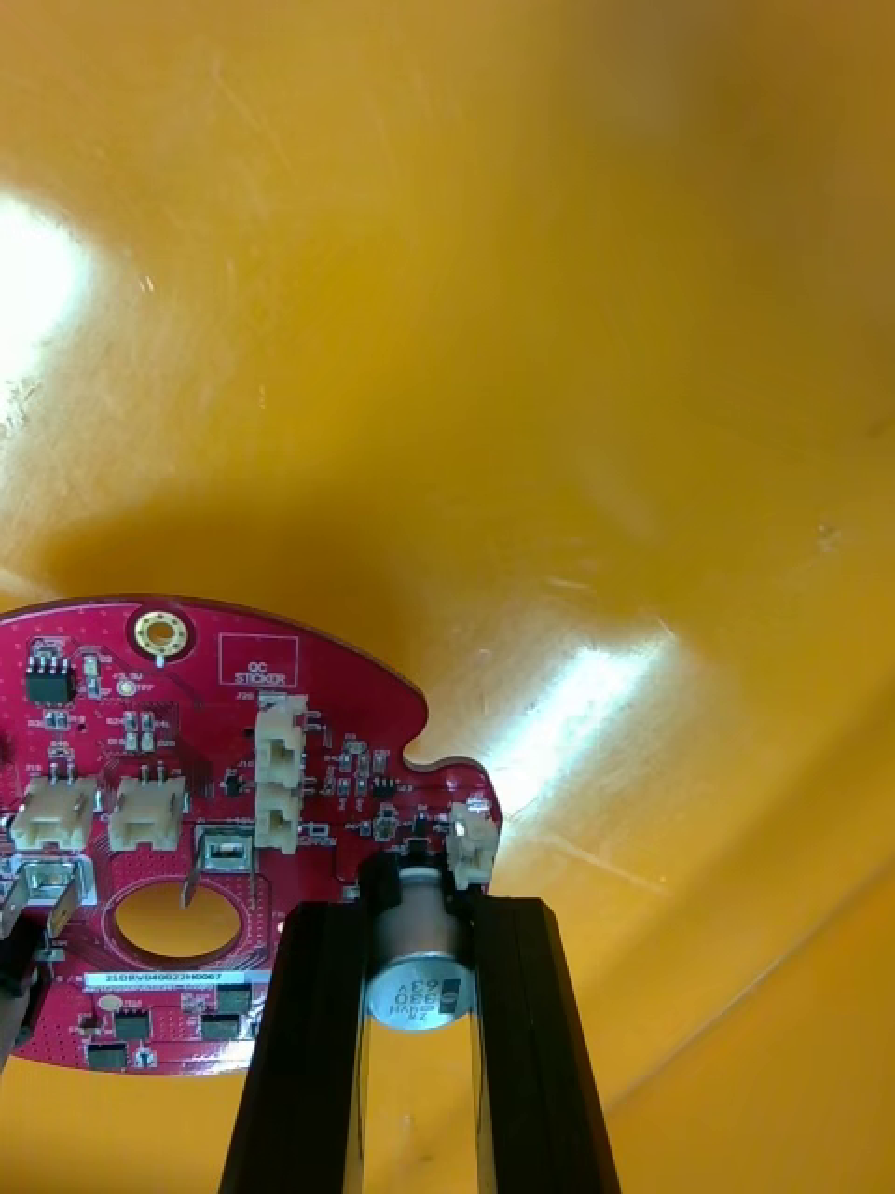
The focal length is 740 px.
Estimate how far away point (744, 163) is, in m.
0.10
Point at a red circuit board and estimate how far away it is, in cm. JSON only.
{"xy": [204, 711], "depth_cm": 9.8}
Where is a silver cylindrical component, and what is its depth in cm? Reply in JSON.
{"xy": [420, 963], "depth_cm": 9.3}
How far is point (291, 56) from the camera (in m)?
0.09
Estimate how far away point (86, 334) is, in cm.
9.5
